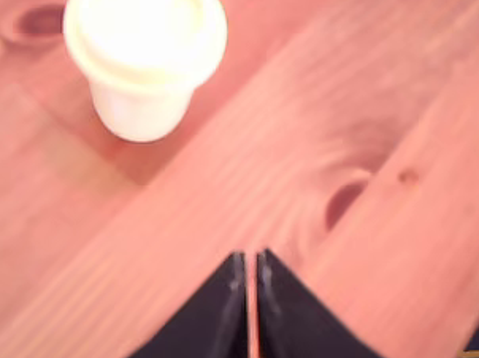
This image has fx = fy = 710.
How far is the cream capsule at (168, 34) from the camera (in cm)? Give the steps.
Real size ≈ 3.6 cm
Edges: (84, 75), (223, 8)
Size in pixels = √((223 - 84)² + (75 - 8)²) = 154 px
Distance = focal length × real size / size in pixels = 710 × 3.6 / 154 = 16.6 cm
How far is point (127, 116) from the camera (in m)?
0.176
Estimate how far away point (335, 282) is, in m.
0.184
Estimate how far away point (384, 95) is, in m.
0.212
